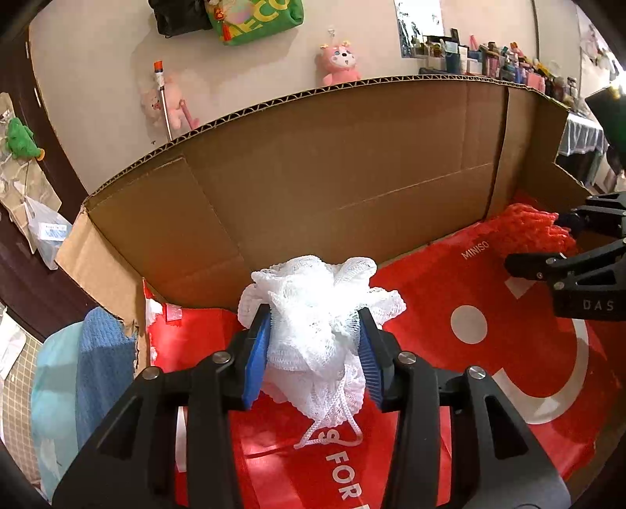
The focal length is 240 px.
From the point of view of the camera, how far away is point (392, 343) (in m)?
0.082

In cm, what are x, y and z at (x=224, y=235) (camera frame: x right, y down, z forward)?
(-4.6, -0.8, 12.4)

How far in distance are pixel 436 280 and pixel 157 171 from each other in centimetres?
19.3

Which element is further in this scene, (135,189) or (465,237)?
(465,237)

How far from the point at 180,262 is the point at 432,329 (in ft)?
0.544

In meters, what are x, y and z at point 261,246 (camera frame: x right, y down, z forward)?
(-0.028, -0.002, 0.137)

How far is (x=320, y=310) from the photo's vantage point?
101mm

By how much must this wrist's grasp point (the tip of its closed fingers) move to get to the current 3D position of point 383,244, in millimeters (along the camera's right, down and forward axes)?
(53, -39, 39)

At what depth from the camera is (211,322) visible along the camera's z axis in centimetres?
15.1

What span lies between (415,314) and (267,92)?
1008 millimetres

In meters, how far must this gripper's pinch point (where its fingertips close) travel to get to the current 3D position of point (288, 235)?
0.045

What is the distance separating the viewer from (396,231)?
0.537ft

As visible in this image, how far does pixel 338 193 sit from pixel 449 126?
82 millimetres

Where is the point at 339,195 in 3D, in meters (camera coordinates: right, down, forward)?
(0.016, -0.030, 0.129)

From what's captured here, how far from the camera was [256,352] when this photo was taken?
78 millimetres

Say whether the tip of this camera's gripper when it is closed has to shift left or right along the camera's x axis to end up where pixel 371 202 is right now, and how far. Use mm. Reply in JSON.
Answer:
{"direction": "right", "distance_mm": 37}

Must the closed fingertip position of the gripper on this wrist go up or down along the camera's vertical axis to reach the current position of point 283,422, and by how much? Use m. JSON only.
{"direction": "down", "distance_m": 0.069}

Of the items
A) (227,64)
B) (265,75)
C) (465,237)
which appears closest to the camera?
(465,237)

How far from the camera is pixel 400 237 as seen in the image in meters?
0.170

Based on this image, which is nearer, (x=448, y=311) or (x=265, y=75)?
(x=448, y=311)

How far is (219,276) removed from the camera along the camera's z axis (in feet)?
0.466

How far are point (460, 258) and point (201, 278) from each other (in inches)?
7.75

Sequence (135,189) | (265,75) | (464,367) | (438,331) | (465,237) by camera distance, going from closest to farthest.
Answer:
1. (135,189)
2. (464,367)
3. (438,331)
4. (465,237)
5. (265,75)

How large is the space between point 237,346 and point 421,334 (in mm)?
121

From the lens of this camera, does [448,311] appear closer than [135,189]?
No

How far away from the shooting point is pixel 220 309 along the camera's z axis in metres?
0.161

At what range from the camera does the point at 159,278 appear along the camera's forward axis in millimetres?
128
